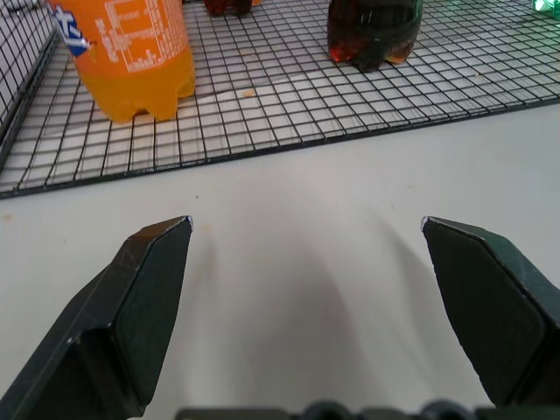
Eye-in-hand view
Operator: What's the depth to the surface at (387, 375)? Use centimetres. Format: JSON
Robot: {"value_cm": 11.0}
Operator: Estimate the real-world distance between the surface at (56, 54) and the surface at (284, 374). Use centimetres. Format: JSON
Robot: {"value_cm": 31.3}
Operator: Is it the surface at (45, 146) or the surface at (284, 374) that's farther from the camera? Format: JSON
Robot: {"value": "surface at (45, 146)"}
Operator: The surface at (344, 393) is less than 6.6 centimeters from camera, true? Format: JSON
Robot: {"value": false}
Operator: Tell me how far into the scene the surface at (115, 19) sits, measured from the camera. Use centimetres. Format: JSON
Robot: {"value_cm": 16.3}
Operator: How far does the surface at (297, 270) lie from the point of view of this shot? Use centimetres. Format: JSON
Robot: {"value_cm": 13.9}
